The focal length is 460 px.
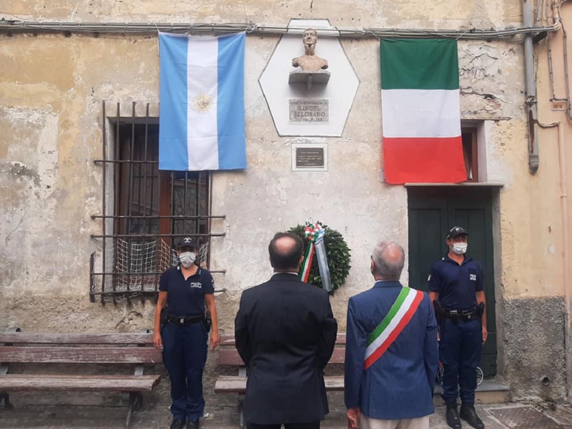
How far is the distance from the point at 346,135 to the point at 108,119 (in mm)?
2927

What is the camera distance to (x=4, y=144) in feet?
18.1

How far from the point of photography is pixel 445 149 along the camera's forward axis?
5711mm

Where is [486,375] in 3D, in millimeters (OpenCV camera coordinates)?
(2525, 2019, 5824)

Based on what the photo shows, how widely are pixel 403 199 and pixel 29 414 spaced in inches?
193

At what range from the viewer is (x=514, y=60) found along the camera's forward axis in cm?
594

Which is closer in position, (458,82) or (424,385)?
(424,385)

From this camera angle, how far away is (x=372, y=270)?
3041 millimetres

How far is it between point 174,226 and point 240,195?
94 cm

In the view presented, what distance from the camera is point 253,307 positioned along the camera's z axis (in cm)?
275

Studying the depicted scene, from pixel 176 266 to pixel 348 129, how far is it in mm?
2683

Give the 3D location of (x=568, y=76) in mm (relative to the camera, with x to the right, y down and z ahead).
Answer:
(3616, -1772, 5938)

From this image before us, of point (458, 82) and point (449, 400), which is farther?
point (458, 82)

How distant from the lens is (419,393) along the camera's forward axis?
286 cm

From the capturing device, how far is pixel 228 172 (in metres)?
5.64

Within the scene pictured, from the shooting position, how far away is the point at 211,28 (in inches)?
224

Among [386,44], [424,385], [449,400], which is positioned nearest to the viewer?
[424,385]

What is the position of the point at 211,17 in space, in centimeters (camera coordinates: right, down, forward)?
(-93, -245, 576)

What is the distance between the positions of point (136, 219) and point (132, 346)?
153cm

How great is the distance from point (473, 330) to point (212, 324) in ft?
8.88

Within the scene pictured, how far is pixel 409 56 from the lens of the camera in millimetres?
5785

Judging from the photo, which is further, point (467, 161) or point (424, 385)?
point (467, 161)

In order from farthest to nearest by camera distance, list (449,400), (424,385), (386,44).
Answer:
(386,44) > (449,400) > (424,385)
